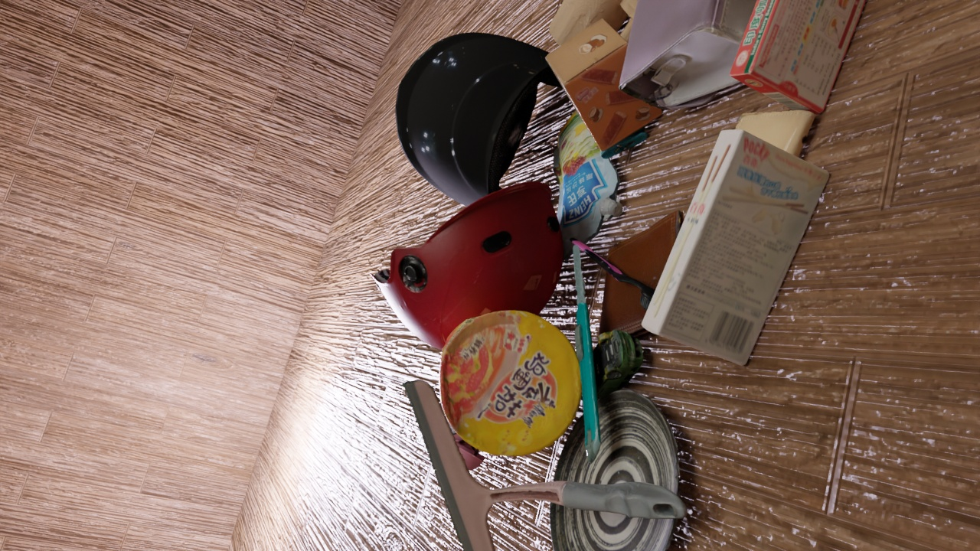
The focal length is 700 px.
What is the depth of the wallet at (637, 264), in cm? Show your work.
Opposite edges: (678, 210), (633, 334)
True size ≈ 12.3 cm
Size in the image = √((678 − 633)² + (334 − 210)²) = 132 px
Distance from the camera = focal length × true size / size in the image = 700 × 12.3 / 132 = 65.2 cm
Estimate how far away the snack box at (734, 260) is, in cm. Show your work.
Opposite edges: (776, 146), (690, 346)
True size ≈ 16.0 cm
Size in the image = √((776 − 690)² + (346 − 146)²) = 218 px
Distance from the camera = focal length × true size / size in the image = 700 × 16.0 / 218 = 51.4 cm
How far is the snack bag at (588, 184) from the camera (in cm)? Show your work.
Opposite edges: (575, 111), (593, 237)
True size ≈ 15.0 cm
Size in the image = √((593 − 575)² + (237 − 111)²) = 127 px
Distance from the camera = focal length × true size / size in the image = 700 × 15.0 / 127 = 82.7 cm
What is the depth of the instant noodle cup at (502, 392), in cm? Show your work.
Opposite edges: (510, 310), (510, 455)
True size ≈ 14.8 cm
Size in the image = 455 − 310 = 145 px
Distance from the camera = focal length × true size / size in the image = 700 × 14.8 / 145 = 71.4 cm
